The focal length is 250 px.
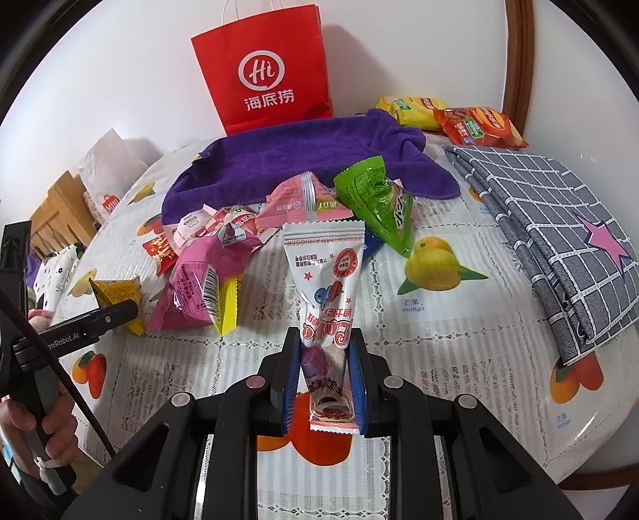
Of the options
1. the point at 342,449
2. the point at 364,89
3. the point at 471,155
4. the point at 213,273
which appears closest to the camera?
the point at 342,449

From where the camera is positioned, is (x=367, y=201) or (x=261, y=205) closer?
(x=367, y=201)

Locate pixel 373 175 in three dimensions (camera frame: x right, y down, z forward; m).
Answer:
(0.038, -0.077, 0.181)

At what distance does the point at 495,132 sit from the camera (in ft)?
1.04

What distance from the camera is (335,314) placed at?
10.1 cm

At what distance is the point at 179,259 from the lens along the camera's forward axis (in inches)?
6.57

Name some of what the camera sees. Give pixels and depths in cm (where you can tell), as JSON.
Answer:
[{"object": "pink bag", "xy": [191, 288], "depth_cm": 16.0}, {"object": "long white snack pouch", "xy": [326, 272], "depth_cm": 9.7}, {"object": "red paper bag", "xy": [267, 68], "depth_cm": 31.6}, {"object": "folded grey checked cloth", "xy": [559, 216]}, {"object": "yellow bag", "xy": [115, 292], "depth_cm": 17.0}, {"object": "purple towel", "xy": [303, 160], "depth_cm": 34.8}]

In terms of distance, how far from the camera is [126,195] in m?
0.43

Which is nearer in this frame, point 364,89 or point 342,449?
point 342,449

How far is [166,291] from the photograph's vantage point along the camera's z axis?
7.17 inches

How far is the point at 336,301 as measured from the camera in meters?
0.10

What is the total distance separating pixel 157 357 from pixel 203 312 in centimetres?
7.7

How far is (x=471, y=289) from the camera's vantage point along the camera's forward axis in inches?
7.16

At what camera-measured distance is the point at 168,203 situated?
0.28m

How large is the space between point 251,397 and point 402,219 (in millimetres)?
186

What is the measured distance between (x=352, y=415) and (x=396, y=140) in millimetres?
348

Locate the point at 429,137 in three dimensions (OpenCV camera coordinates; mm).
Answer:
(202, -261, 389)

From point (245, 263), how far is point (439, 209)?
0.698 ft
